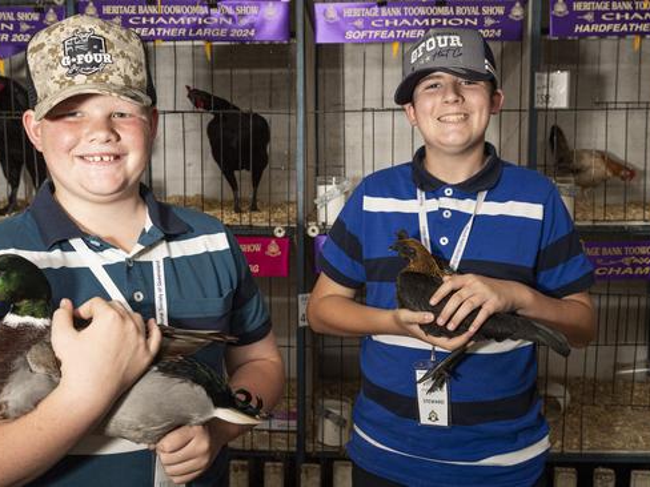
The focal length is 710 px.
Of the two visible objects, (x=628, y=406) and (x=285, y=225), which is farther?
(x=628, y=406)

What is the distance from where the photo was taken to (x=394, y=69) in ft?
12.6

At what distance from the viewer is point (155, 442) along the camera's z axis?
92 cm

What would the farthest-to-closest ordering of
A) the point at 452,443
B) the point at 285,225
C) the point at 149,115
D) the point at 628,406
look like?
the point at 628,406, the point at 285,225, the point at 452,443, the point at 149,115

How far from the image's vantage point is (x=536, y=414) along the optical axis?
5.24 ft

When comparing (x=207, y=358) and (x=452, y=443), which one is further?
(x=452, y=443)

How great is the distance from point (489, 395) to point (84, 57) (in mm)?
1073

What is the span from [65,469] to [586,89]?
3.50m

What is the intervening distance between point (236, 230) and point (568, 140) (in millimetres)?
1878

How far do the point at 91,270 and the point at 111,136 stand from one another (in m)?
0.20

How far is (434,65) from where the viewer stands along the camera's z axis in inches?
61.8

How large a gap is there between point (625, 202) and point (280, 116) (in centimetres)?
175

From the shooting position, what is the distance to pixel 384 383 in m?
1.61

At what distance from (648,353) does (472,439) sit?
2808 millimetres

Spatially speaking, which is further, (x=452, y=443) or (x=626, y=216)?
(x=626, y=216)

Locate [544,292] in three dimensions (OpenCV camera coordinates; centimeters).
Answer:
(49, 11, 162)

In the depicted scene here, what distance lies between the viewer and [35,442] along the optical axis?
0.81m

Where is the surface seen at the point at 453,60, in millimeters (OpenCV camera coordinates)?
(279, -398, 1561)

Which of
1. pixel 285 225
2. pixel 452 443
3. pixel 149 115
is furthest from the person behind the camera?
pixel 285 225

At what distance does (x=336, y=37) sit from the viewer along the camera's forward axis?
2.93m

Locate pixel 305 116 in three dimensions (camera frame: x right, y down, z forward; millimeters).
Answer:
(-80, -521, 2906)

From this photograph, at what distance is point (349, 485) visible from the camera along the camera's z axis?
3.11 m

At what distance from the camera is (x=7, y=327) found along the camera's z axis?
2.87ft
